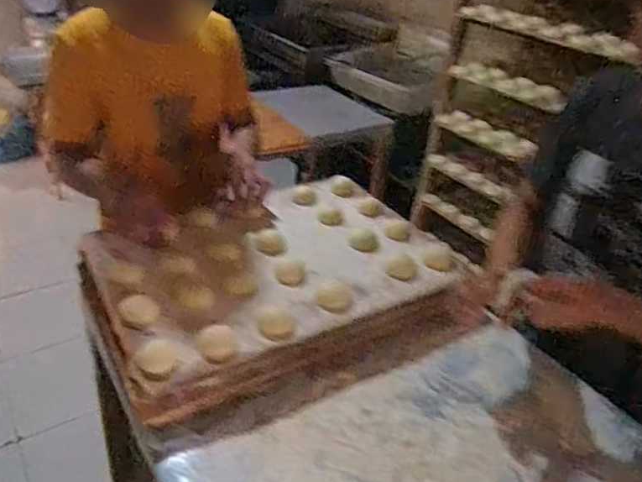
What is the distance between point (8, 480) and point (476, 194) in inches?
75.79

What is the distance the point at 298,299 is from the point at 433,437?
0.942ft

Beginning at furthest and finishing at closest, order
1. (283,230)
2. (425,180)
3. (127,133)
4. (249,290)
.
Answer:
(425,180) > (127,133) > (283,230) > (249,290)

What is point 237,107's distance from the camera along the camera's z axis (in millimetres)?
1304

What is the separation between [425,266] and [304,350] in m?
0.290

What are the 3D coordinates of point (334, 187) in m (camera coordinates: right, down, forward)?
(0.028, -0.116, 1.196)

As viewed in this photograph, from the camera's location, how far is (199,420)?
2.424ft

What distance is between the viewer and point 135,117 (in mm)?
1178

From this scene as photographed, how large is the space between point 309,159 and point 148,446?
2.166 m

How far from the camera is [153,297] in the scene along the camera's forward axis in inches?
32.48

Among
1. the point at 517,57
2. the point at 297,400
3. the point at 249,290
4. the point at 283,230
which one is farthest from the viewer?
the point at 517,57

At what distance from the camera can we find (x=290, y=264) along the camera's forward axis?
3.071 feet

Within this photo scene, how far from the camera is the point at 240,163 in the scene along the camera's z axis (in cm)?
105.9

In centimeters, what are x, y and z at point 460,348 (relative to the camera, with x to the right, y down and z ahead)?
(22.3, 17.2, 88.9)

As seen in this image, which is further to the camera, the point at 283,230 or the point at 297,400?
the point at 283,230

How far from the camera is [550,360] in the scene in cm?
91.8

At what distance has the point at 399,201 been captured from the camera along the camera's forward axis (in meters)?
2.505

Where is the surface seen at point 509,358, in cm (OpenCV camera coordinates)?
(29.8, 18.7, 88.2)

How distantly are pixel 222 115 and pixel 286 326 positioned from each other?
654 millimetres

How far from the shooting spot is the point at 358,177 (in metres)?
2.631

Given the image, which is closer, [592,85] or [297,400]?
[297,400]

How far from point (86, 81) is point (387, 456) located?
932 millimetres

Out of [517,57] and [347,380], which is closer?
[347,380]
